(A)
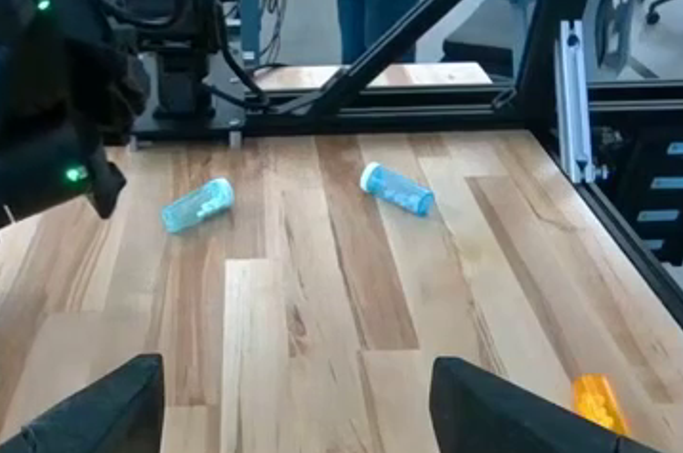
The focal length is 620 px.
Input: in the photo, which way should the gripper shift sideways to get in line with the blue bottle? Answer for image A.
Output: left
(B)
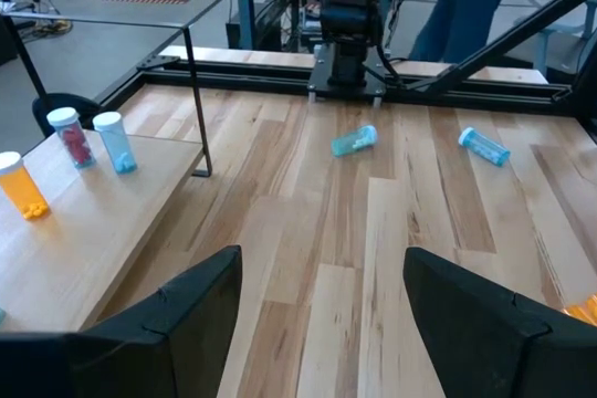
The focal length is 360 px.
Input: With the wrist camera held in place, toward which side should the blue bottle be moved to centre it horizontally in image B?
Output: left
